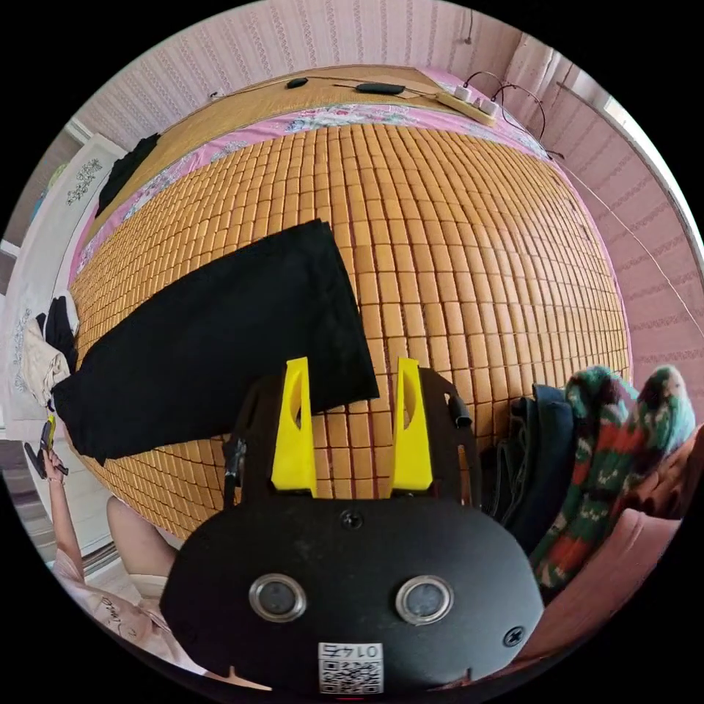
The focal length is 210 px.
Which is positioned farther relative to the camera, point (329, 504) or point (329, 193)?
point (329, 193)

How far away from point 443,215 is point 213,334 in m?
0.326

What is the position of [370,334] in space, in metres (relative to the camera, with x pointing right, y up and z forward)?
(0.018, 0.026, 0.210)

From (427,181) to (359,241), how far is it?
0.156m

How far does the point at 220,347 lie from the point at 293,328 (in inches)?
3.74

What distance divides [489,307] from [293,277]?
225 millimetres

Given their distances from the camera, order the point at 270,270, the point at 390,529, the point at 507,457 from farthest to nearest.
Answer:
the point at 270,270 → the point at 507,457 → the point at 390,529

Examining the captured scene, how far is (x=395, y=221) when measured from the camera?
0.711 ft

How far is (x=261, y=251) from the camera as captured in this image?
22.1cm

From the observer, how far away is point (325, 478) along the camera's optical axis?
20.0 cm

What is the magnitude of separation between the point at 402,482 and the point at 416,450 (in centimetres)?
1.3

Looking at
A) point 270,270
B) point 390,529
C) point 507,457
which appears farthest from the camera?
point 270,270

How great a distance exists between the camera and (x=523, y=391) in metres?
0.191

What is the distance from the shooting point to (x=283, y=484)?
5.7 cm

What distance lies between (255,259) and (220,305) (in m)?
0.071

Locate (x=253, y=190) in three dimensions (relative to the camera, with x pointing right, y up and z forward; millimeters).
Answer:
(-161, 271, 240)

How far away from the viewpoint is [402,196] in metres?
0.220

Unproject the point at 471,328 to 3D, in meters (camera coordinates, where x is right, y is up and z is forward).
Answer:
(0.130, 0.033, 0.202)

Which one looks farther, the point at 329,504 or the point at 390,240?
the point at 390,240

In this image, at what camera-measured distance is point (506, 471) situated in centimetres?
15.1

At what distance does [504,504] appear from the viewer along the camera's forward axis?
0.435 feet

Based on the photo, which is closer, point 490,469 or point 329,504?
point 329,504

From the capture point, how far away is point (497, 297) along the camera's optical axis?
0.664 ft
